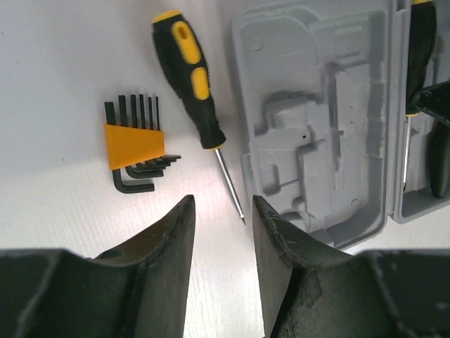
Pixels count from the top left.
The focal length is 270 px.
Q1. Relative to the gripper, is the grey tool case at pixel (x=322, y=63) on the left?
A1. No.

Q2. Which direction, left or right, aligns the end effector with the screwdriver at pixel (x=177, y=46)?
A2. Left.

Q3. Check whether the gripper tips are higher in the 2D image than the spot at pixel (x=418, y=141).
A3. No.

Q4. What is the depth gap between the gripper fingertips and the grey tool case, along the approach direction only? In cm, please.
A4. 10.6 centimetres.

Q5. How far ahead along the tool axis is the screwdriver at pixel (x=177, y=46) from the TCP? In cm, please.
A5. 6.7 centimetres.

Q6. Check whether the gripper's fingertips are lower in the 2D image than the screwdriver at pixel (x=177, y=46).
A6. Yes.

